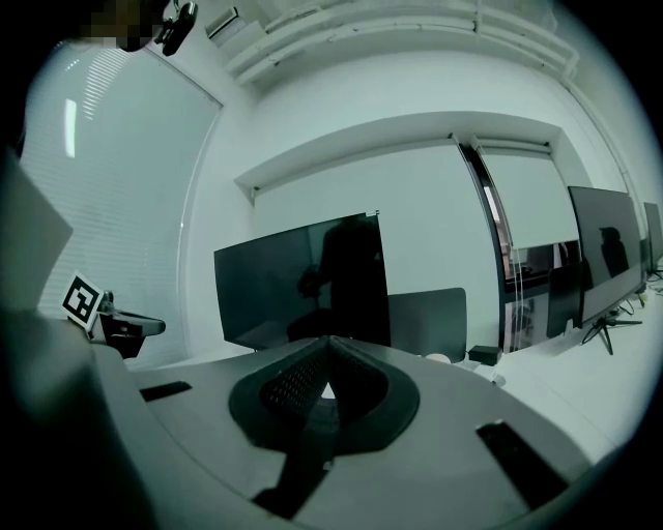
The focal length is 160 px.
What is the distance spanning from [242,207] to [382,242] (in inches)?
35.20

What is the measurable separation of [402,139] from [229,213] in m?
1.054

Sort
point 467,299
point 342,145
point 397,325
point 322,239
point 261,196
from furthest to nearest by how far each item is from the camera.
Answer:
point 261,196 > point 342,145 > point 467,299 > point 397,325 > point 322,239

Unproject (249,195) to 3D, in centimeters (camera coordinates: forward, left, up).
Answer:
(96.7, 58.1, 47.6)

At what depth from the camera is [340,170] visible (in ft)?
2.494

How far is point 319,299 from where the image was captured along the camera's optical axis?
36.9 cm

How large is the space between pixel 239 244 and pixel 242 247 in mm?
21

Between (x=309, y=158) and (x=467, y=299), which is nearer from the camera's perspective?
(x=467, y=299)

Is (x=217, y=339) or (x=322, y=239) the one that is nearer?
(x=322, y=239)

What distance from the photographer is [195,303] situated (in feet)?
1.925

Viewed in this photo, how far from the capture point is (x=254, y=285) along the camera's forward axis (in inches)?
17.48

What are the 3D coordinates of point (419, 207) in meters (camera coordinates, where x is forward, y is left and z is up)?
(0.610, -0.377, 0.243)

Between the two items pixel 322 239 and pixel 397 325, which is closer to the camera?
pixel 322 239

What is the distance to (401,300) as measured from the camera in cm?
43.0

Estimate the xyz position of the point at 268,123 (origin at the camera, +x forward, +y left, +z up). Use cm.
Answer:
(82.3, 43.9, 96.6)

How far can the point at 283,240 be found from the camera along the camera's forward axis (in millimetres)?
406

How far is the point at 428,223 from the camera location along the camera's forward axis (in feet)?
1.942

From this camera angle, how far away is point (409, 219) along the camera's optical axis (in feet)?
2.039

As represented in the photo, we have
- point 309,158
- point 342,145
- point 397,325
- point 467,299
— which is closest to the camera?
point 397,325

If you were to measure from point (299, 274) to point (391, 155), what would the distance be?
74.2cm

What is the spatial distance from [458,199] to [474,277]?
0.346 m

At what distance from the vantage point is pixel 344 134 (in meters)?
0.632

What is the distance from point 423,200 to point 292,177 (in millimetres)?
733
